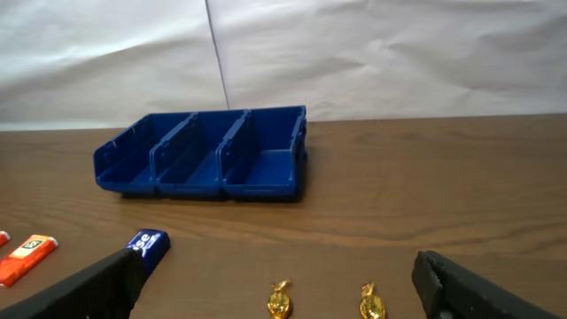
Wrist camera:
Along the line the hand is pointing, how far ahead of the fingertips does the blue candy near [149, 245] lie?
about 163 mm
How do I reposition the tool tip sideways and up or down so it's aimed at the gold candies near [279, 300]?
4 mm to the left and 160 mm down
tool tip to the orange candy near [28, 252], in tool frame
308 mm to the left, 187 mm down and 174 mm forward
Relative to the hand, does the blue candy near [149, 245] fall on the left or right?
left
In the direction the gripper is pointing, how far off is the gold candies near [279, 300]?
about 97 mm
